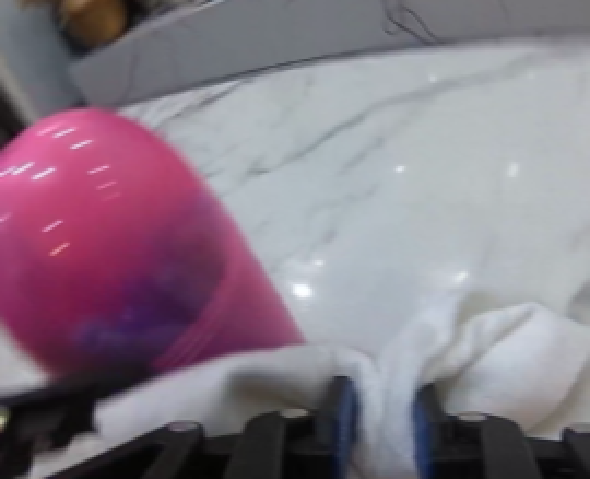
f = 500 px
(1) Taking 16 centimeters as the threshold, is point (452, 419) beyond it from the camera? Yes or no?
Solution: No.
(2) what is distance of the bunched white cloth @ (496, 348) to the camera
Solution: 12.4 centimeters.
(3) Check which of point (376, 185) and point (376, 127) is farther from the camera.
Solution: Point (376, 127).
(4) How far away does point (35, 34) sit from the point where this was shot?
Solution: 233.8 centimeters.
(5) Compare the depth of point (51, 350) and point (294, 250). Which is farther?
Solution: Point (294, 250).
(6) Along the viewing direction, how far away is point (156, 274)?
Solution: 13.8 centimeters.
